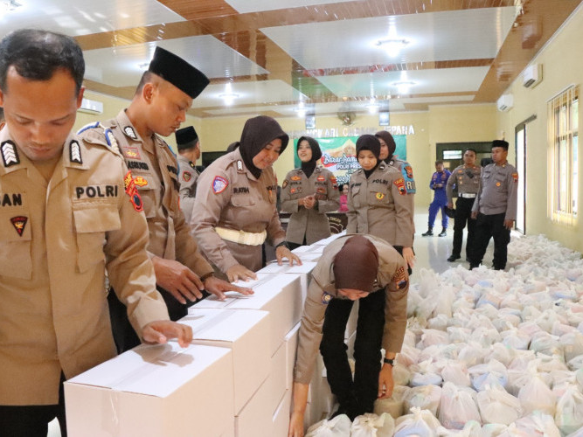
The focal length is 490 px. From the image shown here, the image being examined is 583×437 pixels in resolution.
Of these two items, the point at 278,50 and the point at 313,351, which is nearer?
the point at 313,351

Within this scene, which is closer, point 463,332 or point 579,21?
point 463,332

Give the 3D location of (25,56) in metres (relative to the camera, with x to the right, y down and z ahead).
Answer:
(-0.45, -0.27, 0.82)

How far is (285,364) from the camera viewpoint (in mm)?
1701

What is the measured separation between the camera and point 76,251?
949 millimetres

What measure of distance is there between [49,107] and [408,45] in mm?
6058

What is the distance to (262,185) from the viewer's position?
85.9 inches

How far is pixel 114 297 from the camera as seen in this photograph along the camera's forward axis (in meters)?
1.34

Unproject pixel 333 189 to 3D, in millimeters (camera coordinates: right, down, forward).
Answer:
(358, -249, 4141)

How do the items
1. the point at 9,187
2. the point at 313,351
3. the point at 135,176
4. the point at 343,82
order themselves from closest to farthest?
the point at 9,187
the point at 135,176
the point at 313,351
the point at 343,82

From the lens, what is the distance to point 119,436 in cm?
87

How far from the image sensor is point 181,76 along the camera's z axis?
1432 millimetres

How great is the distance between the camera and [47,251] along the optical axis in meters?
0.91

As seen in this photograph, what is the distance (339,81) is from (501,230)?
14.5 ft

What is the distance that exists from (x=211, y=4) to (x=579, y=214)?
14.1ft

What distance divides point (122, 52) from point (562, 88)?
5434 mm

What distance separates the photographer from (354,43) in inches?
237

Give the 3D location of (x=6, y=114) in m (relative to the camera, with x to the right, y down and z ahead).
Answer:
(-0.51, -0.19, 0.87)

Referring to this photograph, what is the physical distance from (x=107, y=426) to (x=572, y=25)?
6027 mm

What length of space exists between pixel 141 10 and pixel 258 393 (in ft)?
14.5

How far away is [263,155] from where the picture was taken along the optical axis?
6.85ft

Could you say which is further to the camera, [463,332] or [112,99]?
[112,99]

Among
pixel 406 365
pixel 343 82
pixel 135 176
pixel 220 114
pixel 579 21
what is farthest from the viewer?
pixel 220 114
